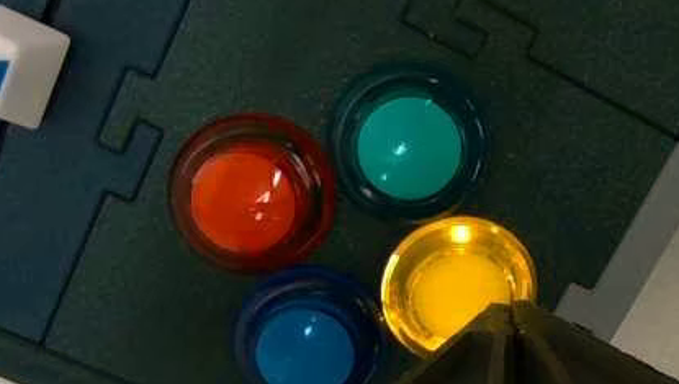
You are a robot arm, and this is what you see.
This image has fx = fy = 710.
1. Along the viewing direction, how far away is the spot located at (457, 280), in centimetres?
14.3 centimeters.
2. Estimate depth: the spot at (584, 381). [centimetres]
9.3 centimeters.
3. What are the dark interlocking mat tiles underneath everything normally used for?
Covering and cushioning a floor
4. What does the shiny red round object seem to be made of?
Translucent plastic
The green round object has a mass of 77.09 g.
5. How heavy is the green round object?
77.09 g
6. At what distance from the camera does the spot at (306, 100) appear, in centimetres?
14.3 centimeters.
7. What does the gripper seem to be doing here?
Reaching for the yellow round object
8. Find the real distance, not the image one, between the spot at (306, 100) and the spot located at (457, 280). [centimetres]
4.7 centimeters.
